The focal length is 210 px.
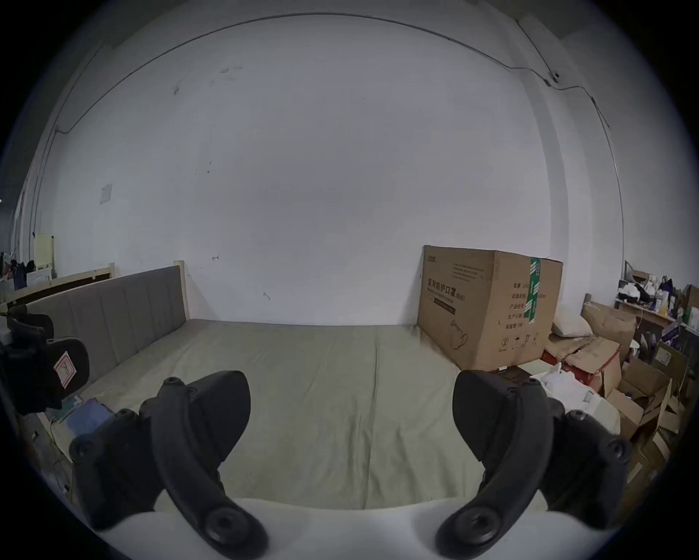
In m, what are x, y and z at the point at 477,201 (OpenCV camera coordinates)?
(0.862, -0.535, 1.156)

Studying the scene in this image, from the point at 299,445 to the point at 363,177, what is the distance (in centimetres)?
122.5

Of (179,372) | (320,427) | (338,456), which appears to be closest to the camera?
(338,456)

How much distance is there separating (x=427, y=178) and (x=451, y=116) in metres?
0.58

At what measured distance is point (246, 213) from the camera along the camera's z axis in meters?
1.05

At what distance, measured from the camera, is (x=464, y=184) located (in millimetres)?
1132

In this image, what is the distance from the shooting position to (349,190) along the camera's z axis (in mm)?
1091

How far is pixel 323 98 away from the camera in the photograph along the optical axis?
960 millimetres

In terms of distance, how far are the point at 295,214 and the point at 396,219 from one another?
57.8 centimetres

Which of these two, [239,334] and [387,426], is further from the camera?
[239,334]

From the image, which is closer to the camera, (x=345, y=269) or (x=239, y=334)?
(x=239, y=334)

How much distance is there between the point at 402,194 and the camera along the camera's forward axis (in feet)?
3.67

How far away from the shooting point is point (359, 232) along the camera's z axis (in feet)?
3.74

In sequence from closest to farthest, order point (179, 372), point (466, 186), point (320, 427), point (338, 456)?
point (338, 456) → point (320, 427) → point (179, 372) → point (466, 186)

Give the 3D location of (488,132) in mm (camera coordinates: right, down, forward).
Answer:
(1055, -1123, 1060)

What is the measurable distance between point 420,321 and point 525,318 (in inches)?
24.98

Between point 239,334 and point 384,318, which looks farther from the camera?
point 384,318

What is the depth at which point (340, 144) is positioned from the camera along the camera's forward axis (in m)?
1.03

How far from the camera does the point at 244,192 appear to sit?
102.4cm

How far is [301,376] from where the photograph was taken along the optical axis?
2.227 ft

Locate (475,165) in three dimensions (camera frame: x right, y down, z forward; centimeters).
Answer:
(86.6, -79.0, 111.1)

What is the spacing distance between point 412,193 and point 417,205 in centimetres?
7.8

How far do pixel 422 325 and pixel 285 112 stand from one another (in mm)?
1559
